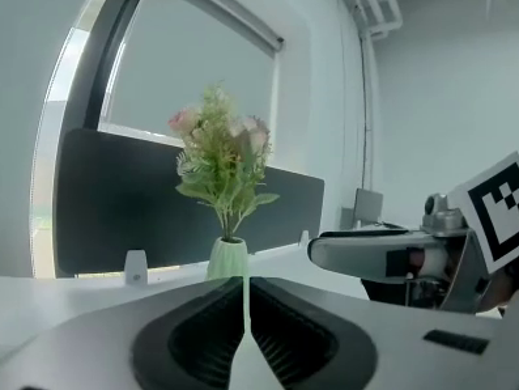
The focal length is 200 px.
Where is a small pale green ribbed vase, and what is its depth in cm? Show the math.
Pixel: (229, 257)
Edges: (209, 259), (247, 259)
Size in pixels = 247 − 209 = 38 px
Actual size ≈ 4.6 cm
Distance from the camera = focal length × actual size / size in pixels = 200 × 4.6 / 38 = 24.2 cm
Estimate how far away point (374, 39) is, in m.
1.633
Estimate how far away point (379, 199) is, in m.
1.404
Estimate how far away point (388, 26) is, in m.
1.379
